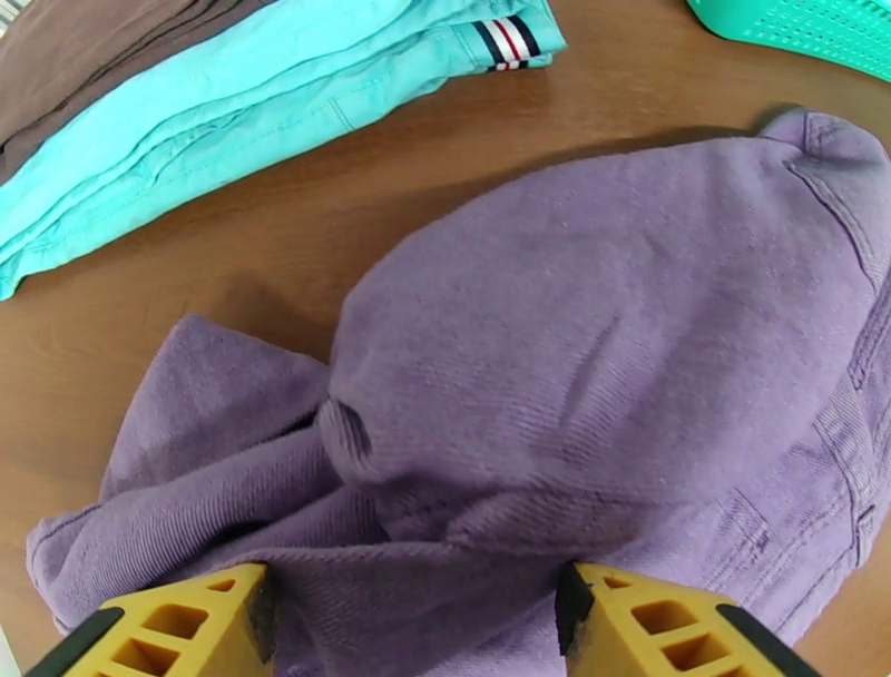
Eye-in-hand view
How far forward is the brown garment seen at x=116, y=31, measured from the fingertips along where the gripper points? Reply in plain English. Estimated 15.2cm.
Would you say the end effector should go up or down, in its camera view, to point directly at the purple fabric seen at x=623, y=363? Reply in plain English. It's up.
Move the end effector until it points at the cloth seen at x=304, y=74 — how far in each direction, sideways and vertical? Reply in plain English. 4.8cm to the left and 10.9cm up should do it.
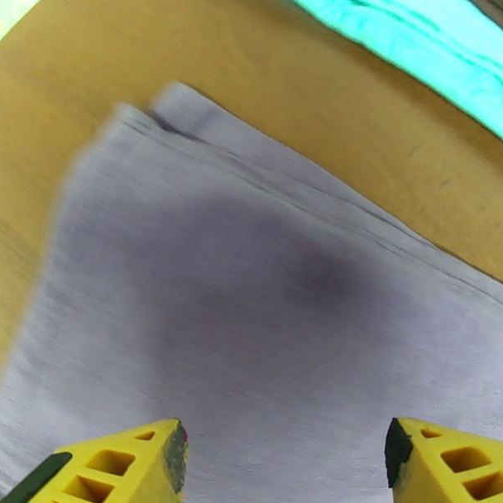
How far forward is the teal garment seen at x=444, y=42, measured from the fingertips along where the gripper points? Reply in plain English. Estimated 11.9cm.
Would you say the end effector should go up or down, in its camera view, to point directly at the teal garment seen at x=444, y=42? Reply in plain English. It's up.
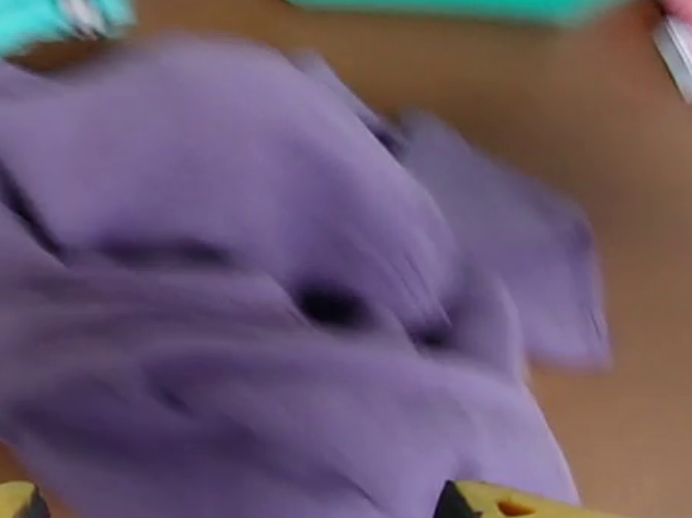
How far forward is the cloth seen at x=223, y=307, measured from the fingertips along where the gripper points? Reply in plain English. Estimated 9.5cm.
